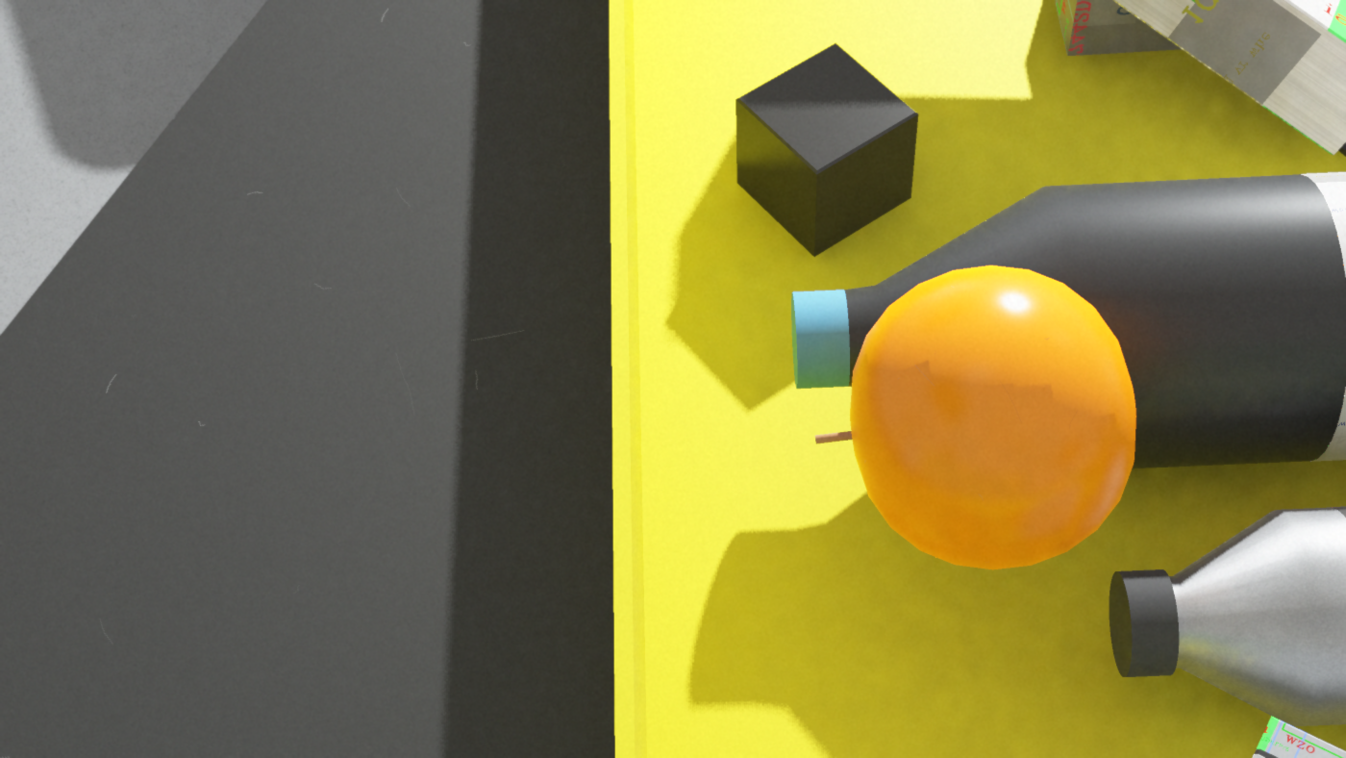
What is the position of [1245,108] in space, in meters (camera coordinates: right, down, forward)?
(0.210, -0.099, 0.706)

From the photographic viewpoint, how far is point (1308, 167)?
688 millimetres

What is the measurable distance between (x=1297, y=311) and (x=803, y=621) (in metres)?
0.171

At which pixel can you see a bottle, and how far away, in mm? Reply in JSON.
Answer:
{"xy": [1175, 301], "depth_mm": 550}

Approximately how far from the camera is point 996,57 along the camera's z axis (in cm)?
72.7

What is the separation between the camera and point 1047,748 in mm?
559

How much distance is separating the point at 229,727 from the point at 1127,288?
29.5cm

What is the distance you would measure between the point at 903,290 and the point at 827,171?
75 millimetres

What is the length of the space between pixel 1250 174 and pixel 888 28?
14.7 cm

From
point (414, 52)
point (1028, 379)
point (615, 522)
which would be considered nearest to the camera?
point (1028, 379)

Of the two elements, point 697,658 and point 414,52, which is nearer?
point 697,658

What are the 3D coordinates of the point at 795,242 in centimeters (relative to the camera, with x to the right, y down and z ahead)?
(4.3, -4.8, 67.7)

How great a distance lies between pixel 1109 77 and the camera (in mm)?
718

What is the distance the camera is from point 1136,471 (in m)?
0.614

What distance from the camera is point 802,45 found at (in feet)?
2.409

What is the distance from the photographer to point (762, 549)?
0.603m

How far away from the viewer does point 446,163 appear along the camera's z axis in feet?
2.329

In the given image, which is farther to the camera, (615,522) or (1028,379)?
(615,522)
